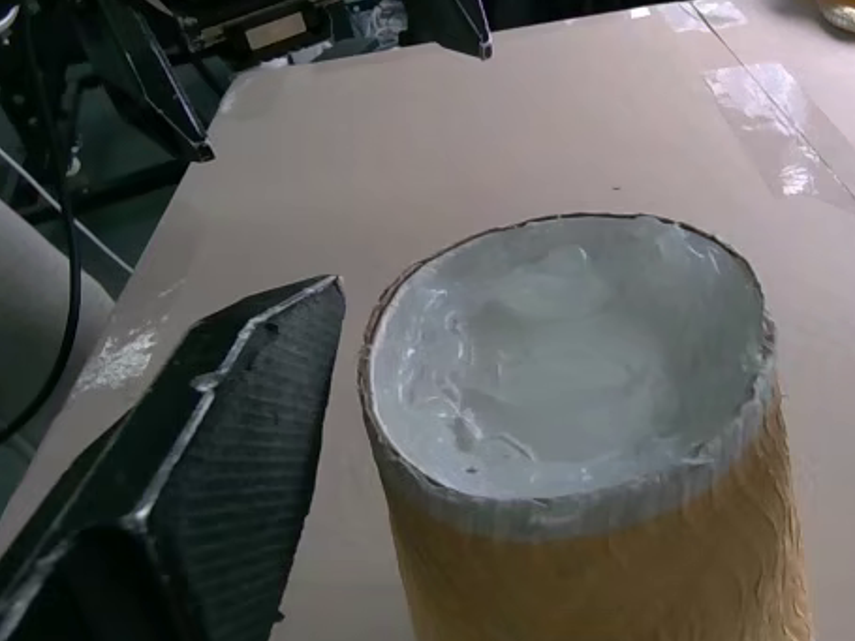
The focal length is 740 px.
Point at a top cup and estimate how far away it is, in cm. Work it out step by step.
Pixel: (579, 403)
Opposite edges: (381, 479), (784, 426)
Apparent span = √((784 − 381)² + (479 − 426)²) = 406 px
Actual span ≈ 4.9 cm
Distance from the camera = focal length × actual span / apparent span = 740 × 4.9 / 406 = 8.9 cm
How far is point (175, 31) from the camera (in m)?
0.215
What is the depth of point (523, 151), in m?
0.468
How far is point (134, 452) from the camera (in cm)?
6.1
